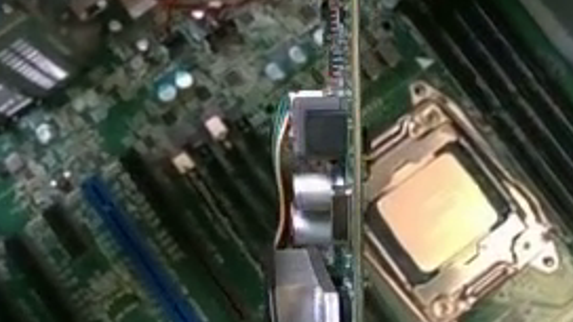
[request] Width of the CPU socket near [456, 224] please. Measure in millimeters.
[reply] Around 73 millimeters, I'd say.
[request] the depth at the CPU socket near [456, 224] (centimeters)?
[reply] That's 36 centimeters.
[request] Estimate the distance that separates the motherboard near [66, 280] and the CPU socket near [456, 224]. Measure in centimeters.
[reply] Looks like 17 centimeters.
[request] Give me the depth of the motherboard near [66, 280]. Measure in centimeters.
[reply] Roughly 36 centimeters.
